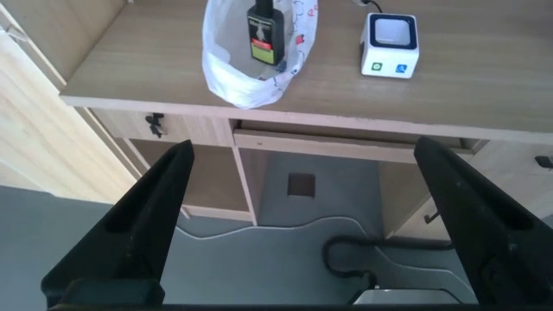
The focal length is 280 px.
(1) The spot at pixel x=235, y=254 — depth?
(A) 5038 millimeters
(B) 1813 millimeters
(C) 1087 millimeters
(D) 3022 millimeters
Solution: (C)
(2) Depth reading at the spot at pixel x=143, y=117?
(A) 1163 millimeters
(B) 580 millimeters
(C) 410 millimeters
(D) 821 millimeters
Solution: (B)
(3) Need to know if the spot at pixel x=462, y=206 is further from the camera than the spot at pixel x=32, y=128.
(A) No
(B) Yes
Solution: (A)
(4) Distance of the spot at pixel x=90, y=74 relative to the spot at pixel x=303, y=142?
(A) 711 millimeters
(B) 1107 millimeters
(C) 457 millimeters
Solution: (C)
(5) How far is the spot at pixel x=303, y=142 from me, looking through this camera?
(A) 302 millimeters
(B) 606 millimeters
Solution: (B)
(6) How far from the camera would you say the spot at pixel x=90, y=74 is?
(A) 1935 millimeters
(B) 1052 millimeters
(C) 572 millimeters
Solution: (C)
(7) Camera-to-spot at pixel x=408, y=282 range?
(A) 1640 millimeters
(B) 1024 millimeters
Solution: (B)
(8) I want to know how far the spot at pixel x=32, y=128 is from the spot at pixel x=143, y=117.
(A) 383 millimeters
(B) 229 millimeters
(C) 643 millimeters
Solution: (A)
